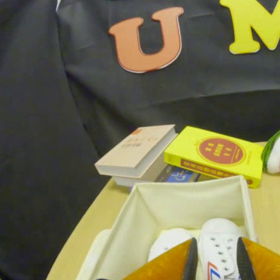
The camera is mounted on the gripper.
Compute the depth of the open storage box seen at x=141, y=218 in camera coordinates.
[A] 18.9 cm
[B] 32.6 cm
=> B
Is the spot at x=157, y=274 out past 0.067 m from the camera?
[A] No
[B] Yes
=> B
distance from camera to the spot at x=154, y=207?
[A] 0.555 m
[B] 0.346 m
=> B
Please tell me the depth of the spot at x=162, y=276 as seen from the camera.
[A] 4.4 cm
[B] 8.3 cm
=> B
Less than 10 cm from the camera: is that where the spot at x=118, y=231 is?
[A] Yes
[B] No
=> B
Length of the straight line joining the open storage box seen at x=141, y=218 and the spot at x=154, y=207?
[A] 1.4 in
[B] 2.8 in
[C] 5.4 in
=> A
